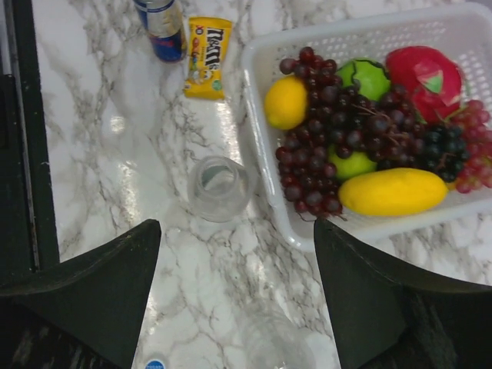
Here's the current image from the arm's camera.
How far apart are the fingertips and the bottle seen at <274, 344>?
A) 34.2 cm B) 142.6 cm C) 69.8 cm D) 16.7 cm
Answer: A
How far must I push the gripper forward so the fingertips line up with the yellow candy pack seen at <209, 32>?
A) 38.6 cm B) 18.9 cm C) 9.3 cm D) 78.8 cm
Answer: A
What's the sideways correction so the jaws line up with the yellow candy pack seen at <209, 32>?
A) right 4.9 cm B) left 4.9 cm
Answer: B
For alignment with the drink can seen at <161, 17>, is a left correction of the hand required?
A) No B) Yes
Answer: B
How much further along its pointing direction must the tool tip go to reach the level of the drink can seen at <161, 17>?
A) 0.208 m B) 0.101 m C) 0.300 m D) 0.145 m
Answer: C
